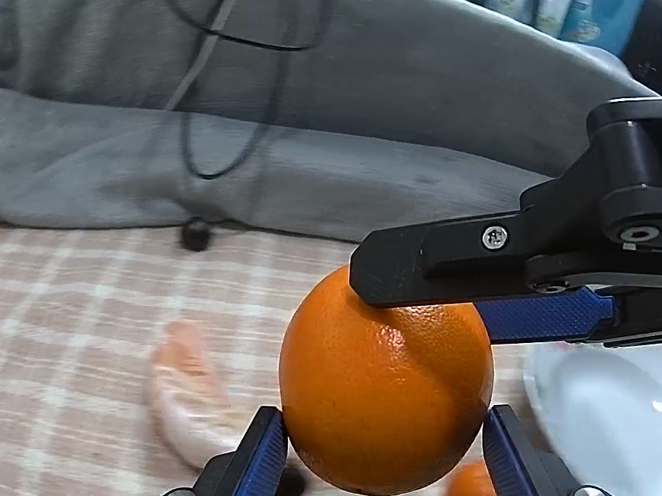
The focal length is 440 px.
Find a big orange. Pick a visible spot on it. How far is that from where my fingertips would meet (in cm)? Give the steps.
Where the fingertips would meet: pixel (385, 414), depth ≈ 13.1 cm
Big orange: pixel (385, 391), depth ≈ 10.5 cm
Ahead = object depth - fingertip depth = 10.5 - 13.1 = -2.6 cm
Right of the fingertips ≈ 0.0 cm
Down from the fingertips ≈ -1.3 cm
Distance = sqrt(ahead^2 + right^2 + down^2) = sqrt((-2.6)^2 + 0.0^2 + (-1.3)^2) = 2.9 cm
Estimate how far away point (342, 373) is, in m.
0.11
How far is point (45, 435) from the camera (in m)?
0.16
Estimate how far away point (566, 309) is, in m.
0.14
